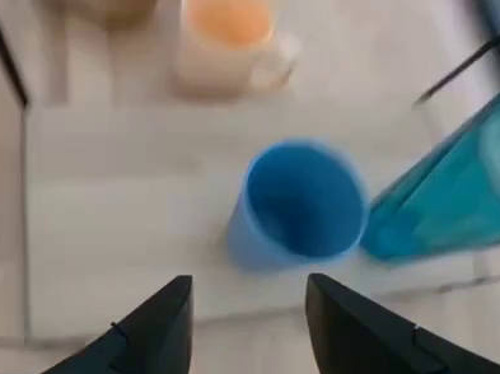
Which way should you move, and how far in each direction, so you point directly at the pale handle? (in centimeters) right: 5.2cm, then up: 5.4cm
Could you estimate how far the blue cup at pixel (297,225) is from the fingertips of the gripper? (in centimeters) 23.3cm
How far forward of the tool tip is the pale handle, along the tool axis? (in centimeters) 33.9cm
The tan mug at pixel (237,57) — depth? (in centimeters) 36.1cm
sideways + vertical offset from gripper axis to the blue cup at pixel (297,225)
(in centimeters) right: 5.9cm, then down: 6.6cm
